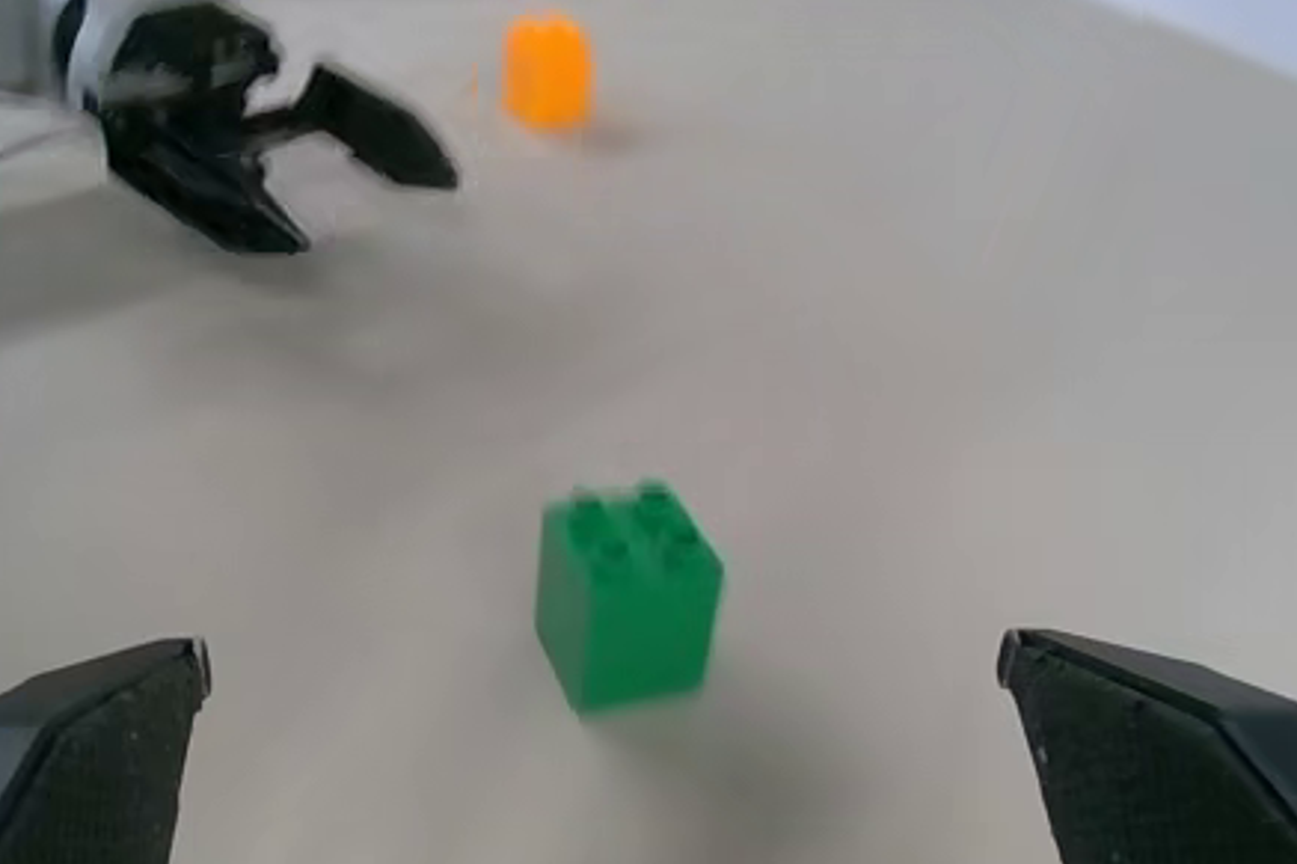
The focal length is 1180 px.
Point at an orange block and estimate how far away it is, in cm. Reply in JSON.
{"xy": [550, 57], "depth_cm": 53.8}
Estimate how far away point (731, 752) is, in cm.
26.1
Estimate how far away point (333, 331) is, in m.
0.39
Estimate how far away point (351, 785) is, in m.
0.25
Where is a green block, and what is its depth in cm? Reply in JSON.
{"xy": [627, 571], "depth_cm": 25.0}
